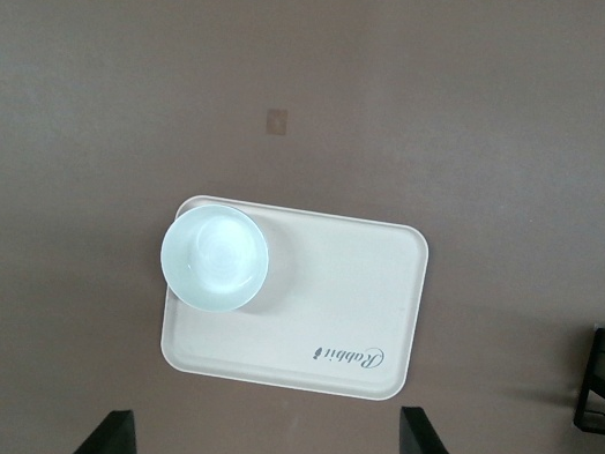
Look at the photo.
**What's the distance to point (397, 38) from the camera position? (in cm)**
Somewhere near 52.6 centimetres.

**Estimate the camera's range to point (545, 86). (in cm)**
Depth: 52.7 centimetres.

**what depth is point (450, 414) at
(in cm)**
Maybe 55.5 centimetres.

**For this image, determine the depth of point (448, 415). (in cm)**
About 55.5 centimetres from the camera.

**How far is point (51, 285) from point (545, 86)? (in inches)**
Around 25.3 inches.

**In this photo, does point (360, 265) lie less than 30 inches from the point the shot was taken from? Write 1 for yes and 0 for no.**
1

